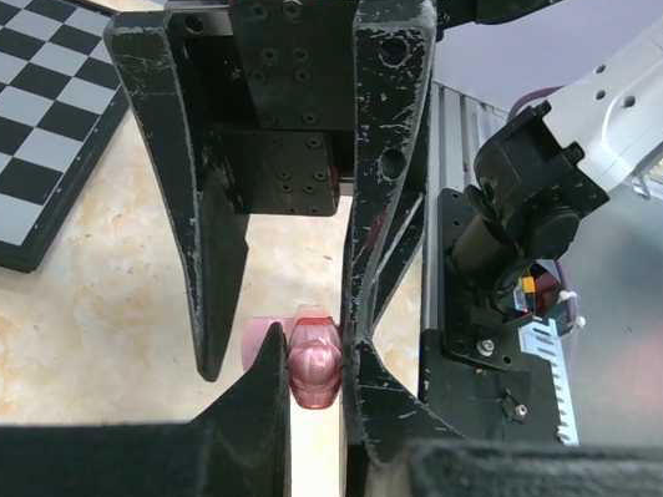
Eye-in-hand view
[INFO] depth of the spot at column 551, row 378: 436 mm
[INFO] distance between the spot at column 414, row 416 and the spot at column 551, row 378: 398 mm
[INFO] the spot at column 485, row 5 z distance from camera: 227 mm
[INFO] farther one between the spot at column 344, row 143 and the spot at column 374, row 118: The spot at column 344, row 143
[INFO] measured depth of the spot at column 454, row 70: 693 mm
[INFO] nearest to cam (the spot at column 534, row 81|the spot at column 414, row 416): The spot at column 414, row 416
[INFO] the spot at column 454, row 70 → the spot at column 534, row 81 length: 100 mm
